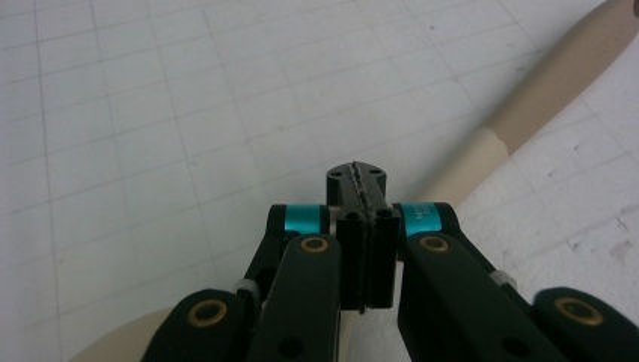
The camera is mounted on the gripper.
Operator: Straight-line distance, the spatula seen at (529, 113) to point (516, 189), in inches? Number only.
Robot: 1.3
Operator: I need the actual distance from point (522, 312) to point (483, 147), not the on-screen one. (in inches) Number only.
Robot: 3.6
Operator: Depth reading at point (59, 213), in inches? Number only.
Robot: 4.4
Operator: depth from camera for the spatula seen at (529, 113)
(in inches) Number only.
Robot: 5.2
